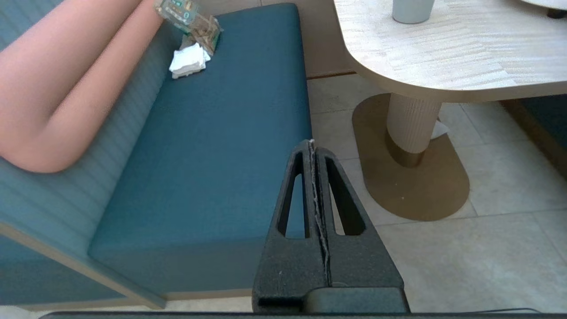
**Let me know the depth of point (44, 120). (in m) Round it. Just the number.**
0.51

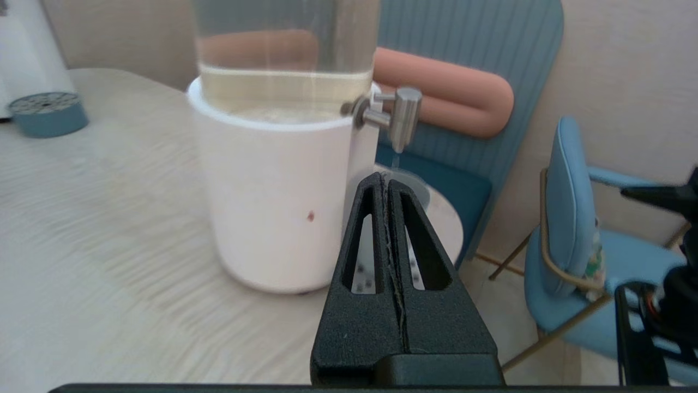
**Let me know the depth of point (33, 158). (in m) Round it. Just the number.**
0.68

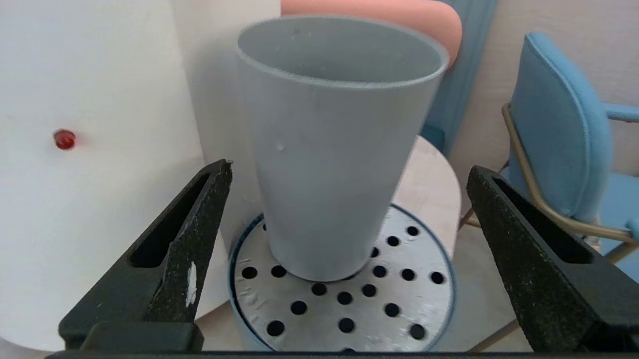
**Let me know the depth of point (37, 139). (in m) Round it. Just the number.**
0.10

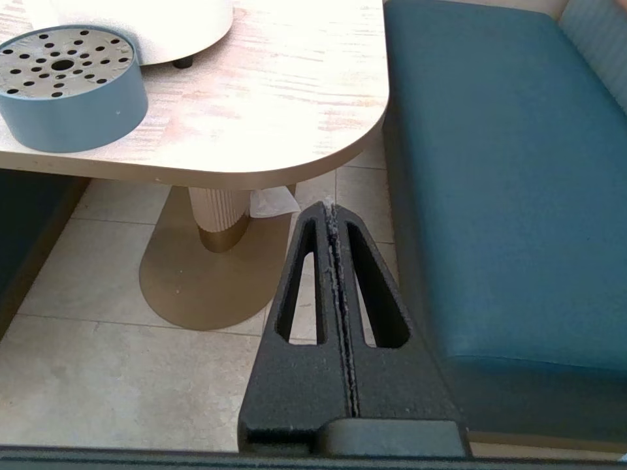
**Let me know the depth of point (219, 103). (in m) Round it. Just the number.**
0.39

